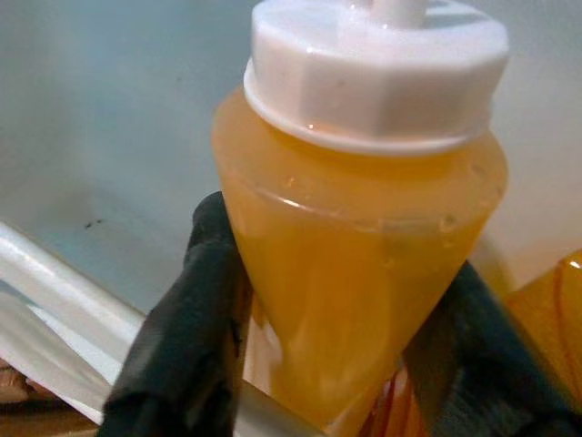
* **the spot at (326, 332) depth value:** 6.6 cm
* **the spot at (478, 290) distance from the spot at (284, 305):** 3.5 cm
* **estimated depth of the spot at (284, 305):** 6.7 cm
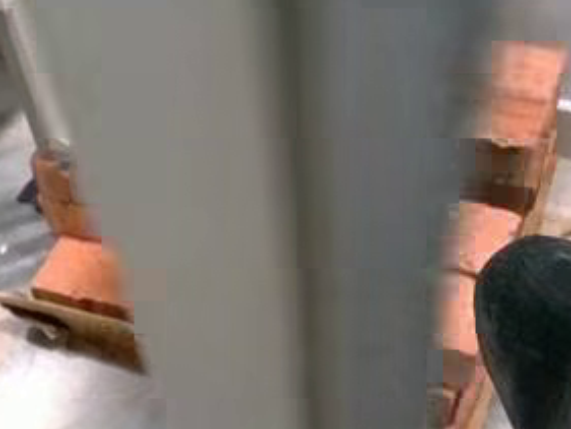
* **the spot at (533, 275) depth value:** 9.5 cm
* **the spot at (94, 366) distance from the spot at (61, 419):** 7.9 cm
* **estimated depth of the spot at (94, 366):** 100.6 cm
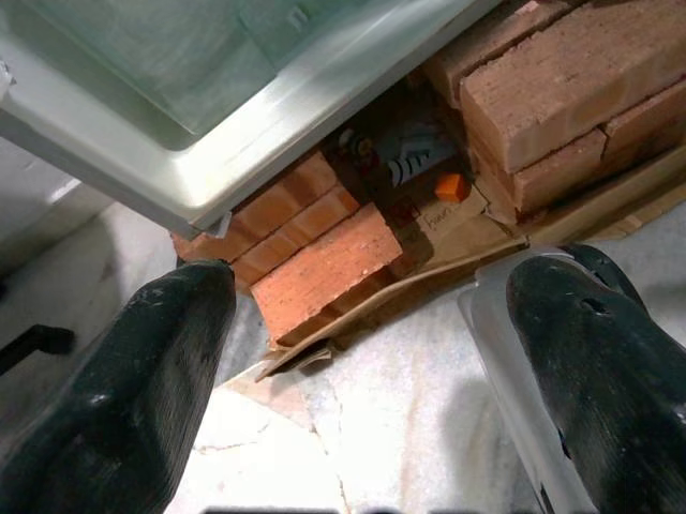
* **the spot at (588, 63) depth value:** 38.4 cm
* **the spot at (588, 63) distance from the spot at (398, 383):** 39.4 cm
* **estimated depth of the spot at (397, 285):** 49.4 cm
